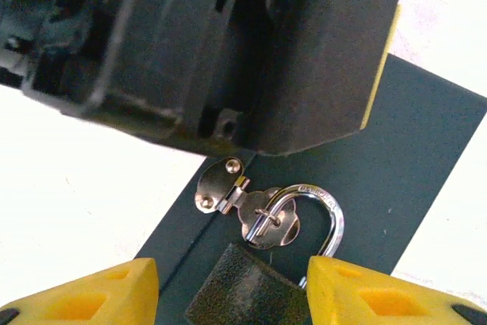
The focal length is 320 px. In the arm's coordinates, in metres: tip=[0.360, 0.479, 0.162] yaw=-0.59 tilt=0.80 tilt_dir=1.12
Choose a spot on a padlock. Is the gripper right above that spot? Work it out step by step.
Padlock: pixel (247, 310)
Where the gripper would land: (234, 273)
Error right in the image ≈ 0.004 m
Error up in the image ≈ -0.010 m
Image right, in the arm's axes = (cos(yaw), sin(yaw)) = (cos(-0.59), sin(-0.59)) = (0.831, -0.556)
Image up, in the arm's axes = (-sin(yaw), cos(yaw)) = (0.556, 0.831)
Move = error right * image right + error up * image up = 0.004 * (0.831, -0.556) + (-0.010) * (0.556, 0.831) = (-0.002, -0.011) m
New position = tip + move = (0.360, 0.479) + (-0.002, -0.011) = (0.358, 0.468) m
Length of the move = sqrt((-0.002)^2 + (-0.011)^2) = 0.011 m
Lined up (within 0.02 m)? 0.011 < 0.02, so yes
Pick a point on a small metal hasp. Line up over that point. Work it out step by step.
Small metal hasp: pixel (234, 190)
Where the gripper would land: (234, 273)
Error right in the image ≈ -0.001 m
Error up in the image ≈ 0.028 m
Image right, in the arm's axes = (cos(yaw), sin(yaw)) = (cos(-0.59), sin(-0.59)) = (0.831, -0.556)
Image up, in the arm's axes = (-sin(yaw), cos(yaw)) = (0.556, 0.831)
Move = error right * image right + error up * image up = -0.001 * (0.831, -0.556) + 0.028 * (0.556, 0.831) = (0.015, 0.024) m
New position = tip + move = (0.360, 0.479) + (0.015, 0.024) = (0.375, 0.503) m
Length of the move = sqrt(0.015^2 + 0.024^2) = 0.028 m
Lined up to begin with (within 0.02 m)? 0.028 >= 0.02, so no
